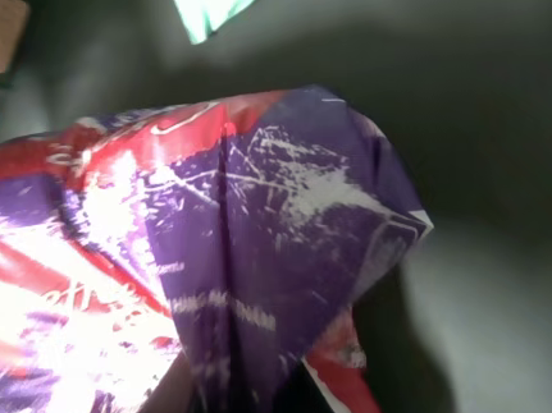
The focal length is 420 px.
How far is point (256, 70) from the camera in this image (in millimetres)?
120

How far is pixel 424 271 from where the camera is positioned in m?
0.118

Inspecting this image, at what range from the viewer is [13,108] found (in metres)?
0.141

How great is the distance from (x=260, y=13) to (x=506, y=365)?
0.115 metres

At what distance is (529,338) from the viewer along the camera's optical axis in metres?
0.111

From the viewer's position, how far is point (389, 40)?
4.33 inches

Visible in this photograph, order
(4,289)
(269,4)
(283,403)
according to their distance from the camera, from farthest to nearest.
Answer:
1. (269,4)
2. (4,289)
3. (283,403)

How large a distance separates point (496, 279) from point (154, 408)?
91mm

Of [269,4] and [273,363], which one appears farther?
[269,4]

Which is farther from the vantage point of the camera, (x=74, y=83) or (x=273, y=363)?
(x=74, y=83)

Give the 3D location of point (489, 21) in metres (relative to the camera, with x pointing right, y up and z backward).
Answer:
(0.050, 0.044, -0.103)

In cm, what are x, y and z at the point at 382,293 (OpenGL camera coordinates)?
(3.0, -2.5, -12.2)

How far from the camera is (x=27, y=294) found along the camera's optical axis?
0.094 m

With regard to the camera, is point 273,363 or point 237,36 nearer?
point 273,363

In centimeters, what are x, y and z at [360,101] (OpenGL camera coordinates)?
(2.2, 2.8, -11.4)

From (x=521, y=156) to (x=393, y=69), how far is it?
3.7 centimetres

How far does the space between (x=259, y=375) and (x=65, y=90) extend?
0.390ft

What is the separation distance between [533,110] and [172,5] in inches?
3.94

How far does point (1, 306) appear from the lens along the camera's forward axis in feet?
0.310

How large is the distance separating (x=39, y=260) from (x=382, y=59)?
0.324 feet

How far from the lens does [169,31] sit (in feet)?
0.406

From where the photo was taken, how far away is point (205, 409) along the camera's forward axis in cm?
6.7

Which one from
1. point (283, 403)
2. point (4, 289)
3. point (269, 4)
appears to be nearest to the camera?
point (283, 403)
